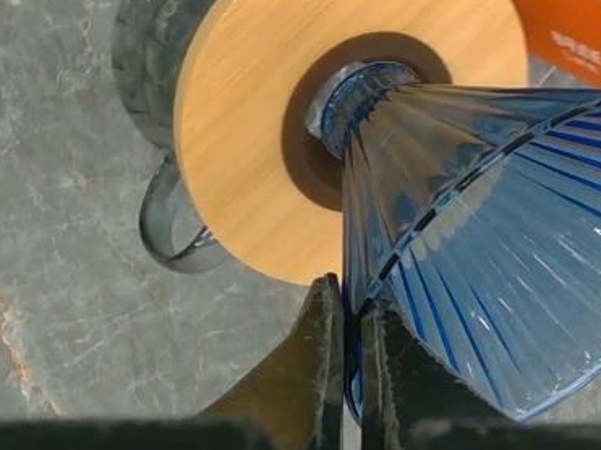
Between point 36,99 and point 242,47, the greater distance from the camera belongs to point 36,99.
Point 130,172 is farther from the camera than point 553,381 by 14.8cm.
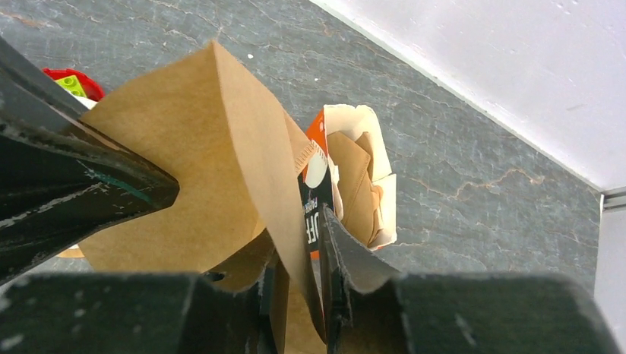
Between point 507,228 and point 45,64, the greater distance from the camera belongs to point 507,228.
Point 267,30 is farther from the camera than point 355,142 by 10.9cm.
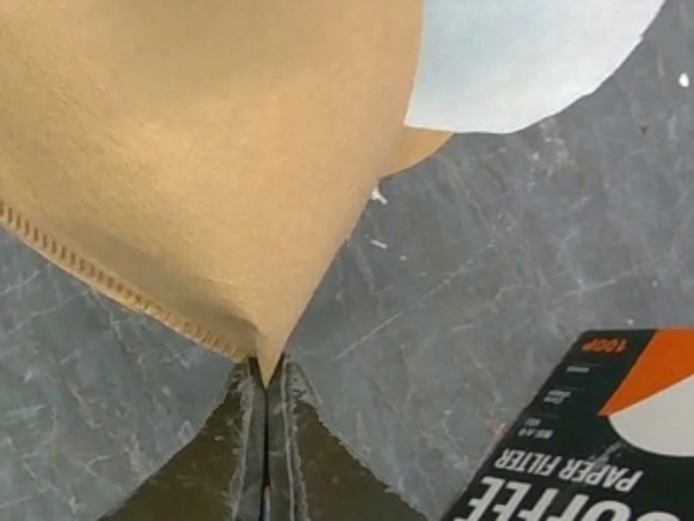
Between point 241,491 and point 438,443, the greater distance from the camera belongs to point 438,443.
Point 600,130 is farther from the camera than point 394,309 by 6.6cm.
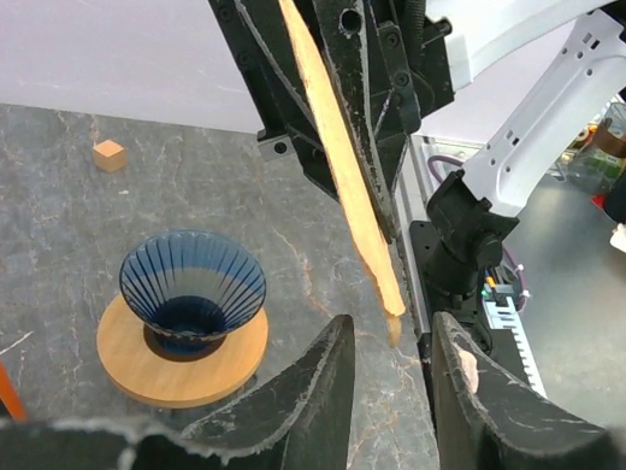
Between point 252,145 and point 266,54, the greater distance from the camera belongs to point 252,145.
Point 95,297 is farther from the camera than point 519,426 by 48.0cm.
